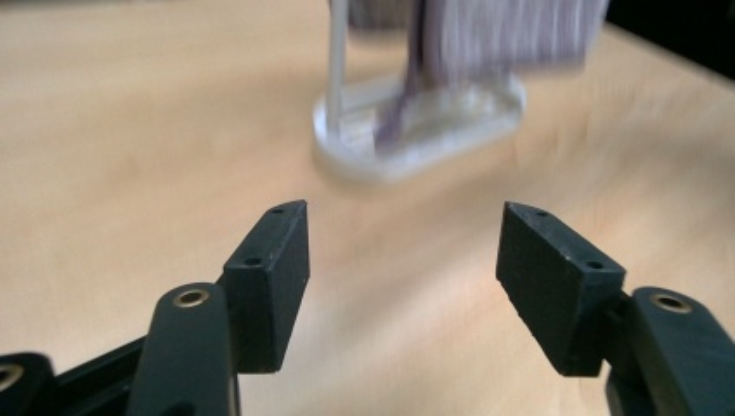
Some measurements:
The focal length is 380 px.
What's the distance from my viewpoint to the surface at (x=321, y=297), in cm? 17.4 centimeters
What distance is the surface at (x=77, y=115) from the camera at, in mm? 239 millimeters
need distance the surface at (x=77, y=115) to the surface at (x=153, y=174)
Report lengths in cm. 8.0 centimeters
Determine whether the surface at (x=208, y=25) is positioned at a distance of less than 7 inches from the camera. No
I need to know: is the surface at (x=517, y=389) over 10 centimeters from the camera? Yes
